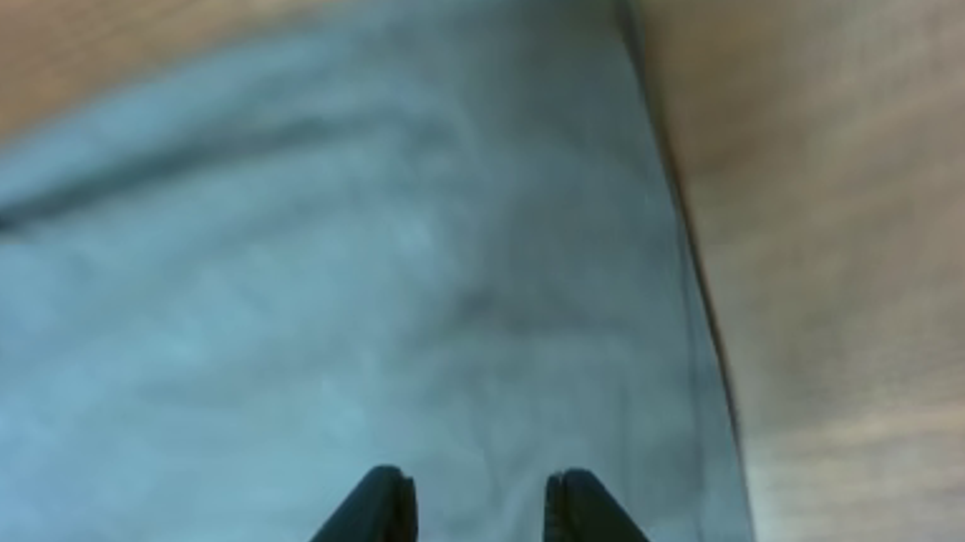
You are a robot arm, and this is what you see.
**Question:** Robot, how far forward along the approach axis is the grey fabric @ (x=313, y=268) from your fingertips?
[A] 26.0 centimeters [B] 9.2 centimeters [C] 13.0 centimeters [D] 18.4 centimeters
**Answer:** [C]

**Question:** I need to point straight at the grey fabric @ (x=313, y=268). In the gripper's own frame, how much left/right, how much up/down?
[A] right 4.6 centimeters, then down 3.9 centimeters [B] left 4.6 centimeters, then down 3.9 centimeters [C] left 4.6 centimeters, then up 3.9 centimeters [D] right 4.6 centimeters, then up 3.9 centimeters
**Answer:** [B]

